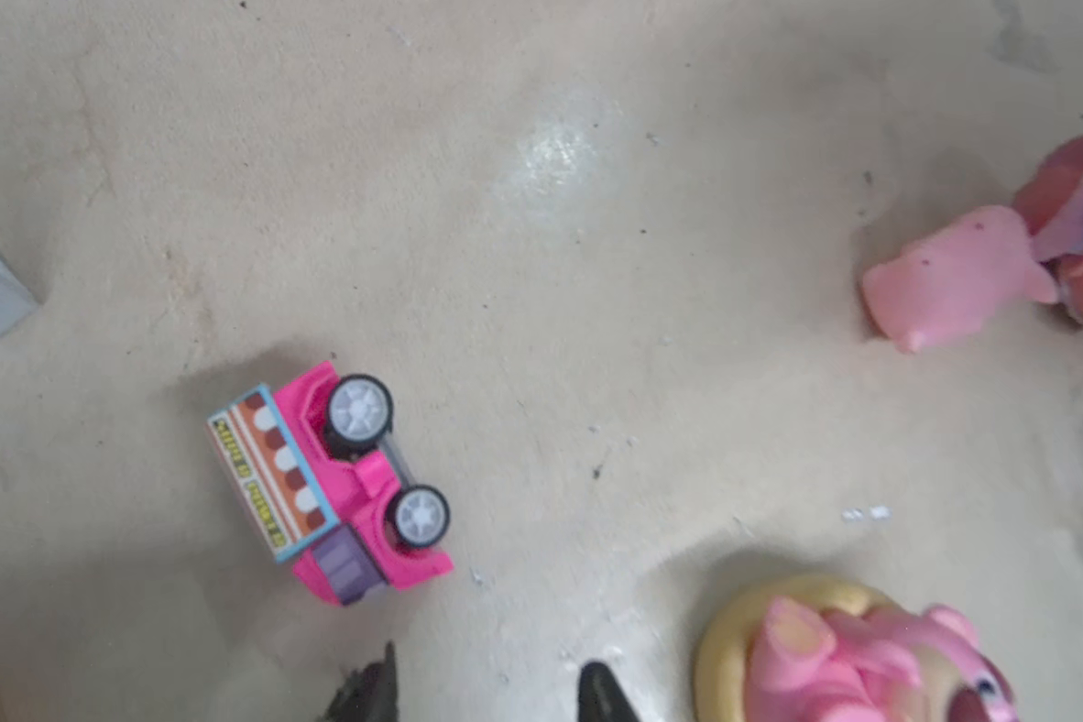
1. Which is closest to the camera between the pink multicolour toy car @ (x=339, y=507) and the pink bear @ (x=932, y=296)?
pink multicolour toy car
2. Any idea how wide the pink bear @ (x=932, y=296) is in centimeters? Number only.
2.7
